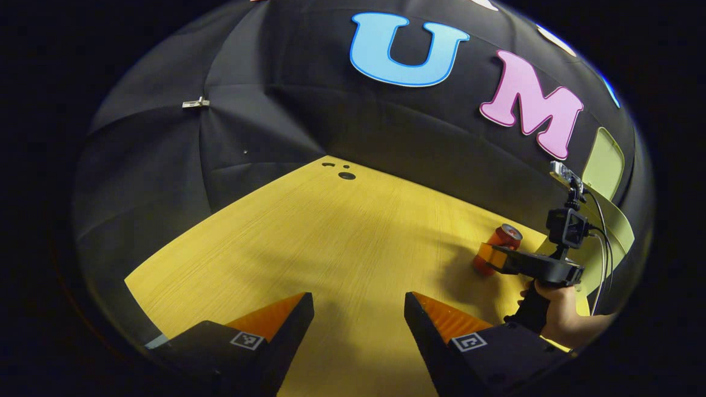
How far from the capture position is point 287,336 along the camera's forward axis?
0.257 ft

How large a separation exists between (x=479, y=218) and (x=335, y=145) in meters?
0.548

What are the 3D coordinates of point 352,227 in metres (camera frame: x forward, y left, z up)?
(0.373, 0.001, -0.064)

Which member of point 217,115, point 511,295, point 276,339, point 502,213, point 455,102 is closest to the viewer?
point 276,339

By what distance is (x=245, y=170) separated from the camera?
0.615m

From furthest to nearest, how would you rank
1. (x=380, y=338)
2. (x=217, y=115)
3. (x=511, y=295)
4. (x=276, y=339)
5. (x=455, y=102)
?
(x=217, y=115) → (x=455, y=102) → (x=511, y=295) → (x=380, y=338) → (x=276, y=339)

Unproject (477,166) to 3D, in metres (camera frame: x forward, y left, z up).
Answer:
(0.495, -0.372, 0.118)

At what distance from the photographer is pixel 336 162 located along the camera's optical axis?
683mm

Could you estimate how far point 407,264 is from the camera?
0.308 metres

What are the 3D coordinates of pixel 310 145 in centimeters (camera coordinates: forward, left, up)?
(64.5, 14.6, 21.0)

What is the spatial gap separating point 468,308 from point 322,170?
0.559 m

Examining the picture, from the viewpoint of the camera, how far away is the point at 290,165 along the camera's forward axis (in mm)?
672

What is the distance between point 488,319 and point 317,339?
27.5 centimetres

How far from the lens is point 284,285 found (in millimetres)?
225

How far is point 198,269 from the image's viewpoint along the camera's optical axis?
0.651ft

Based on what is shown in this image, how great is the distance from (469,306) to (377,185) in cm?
43.8

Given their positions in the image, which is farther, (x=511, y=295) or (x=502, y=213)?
(x=502, y=213)

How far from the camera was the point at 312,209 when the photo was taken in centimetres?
40.2

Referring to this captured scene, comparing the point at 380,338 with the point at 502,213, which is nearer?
the point at 380,338

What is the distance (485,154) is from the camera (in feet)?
1.516

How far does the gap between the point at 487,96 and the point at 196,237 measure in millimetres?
752

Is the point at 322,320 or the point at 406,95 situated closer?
the point at 322,320

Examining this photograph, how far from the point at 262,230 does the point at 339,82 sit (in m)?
0.493
